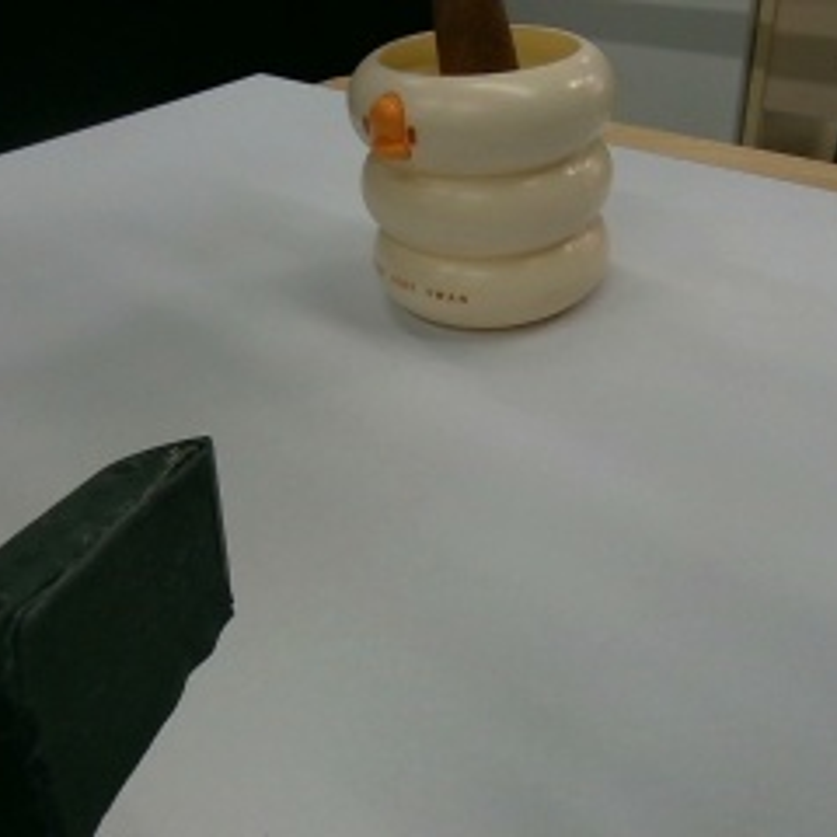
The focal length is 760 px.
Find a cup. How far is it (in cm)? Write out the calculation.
Position in the image: (486, 193)
Opposite edges: (364, 167), (612, 167)
Span in pixels = 612 − 364 = 248 px
Actual span ≈ 9.7 cm
Distance = focal length × actual span / span in pixels = 760 × 9.7 / 248 = 29.7 cm
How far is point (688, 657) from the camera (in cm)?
19.2
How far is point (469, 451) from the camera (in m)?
0.258
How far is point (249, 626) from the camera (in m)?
0.206
